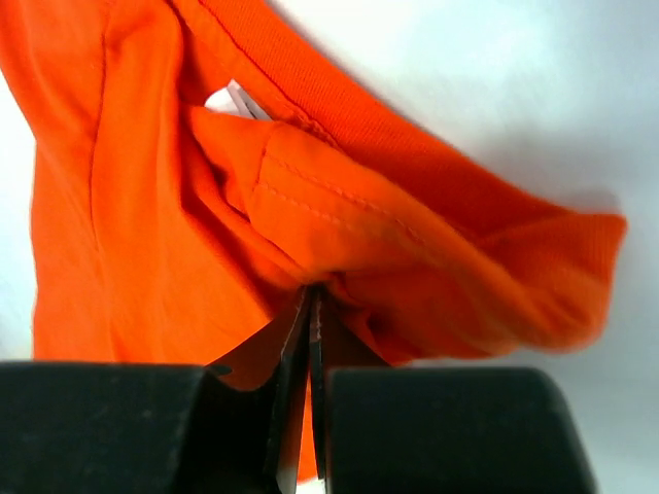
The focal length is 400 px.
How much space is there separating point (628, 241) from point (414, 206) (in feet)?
0.171

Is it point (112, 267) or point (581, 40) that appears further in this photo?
point (112, 267)

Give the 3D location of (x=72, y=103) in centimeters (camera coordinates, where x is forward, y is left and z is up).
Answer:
(19.3, 12.5, 7.3)

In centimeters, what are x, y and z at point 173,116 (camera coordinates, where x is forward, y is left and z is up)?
(15.5, 6.1, 5.3)

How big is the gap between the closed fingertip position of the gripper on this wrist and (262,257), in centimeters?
2.5

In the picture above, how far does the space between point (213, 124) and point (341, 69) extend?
53mm

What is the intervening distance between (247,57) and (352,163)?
0.173ft

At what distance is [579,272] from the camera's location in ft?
0.332

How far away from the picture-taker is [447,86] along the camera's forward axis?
102mm

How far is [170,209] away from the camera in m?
0.166

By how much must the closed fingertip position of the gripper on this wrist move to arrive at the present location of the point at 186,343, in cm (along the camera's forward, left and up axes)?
(5.0, 6.5, -2.8)

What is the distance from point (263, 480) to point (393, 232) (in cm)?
7.6

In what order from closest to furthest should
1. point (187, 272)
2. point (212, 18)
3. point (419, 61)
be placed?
point (419, 61) < point (212, 18) < point (187, 272)

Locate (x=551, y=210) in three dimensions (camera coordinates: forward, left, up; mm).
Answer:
(101, -56, 11)

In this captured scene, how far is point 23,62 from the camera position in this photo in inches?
7.82

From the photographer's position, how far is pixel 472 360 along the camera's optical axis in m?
0.129

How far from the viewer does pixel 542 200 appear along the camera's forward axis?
0.101 metres

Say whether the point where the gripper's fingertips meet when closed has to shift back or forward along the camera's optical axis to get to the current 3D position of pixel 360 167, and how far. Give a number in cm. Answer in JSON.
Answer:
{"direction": "back", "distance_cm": 2.8}

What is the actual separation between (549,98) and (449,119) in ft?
0.077

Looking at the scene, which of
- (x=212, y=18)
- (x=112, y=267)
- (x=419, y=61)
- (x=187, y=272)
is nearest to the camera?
(x=419, y=61)

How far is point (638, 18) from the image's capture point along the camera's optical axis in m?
0.079

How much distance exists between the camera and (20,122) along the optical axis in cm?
21.6

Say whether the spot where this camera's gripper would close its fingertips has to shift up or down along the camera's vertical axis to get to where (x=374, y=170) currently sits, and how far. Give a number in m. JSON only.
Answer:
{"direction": "up", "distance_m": 0.042}

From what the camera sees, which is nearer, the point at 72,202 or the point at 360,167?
the point at 360,167

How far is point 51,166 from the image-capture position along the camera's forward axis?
21.2cm

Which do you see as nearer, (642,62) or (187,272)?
(642,62)
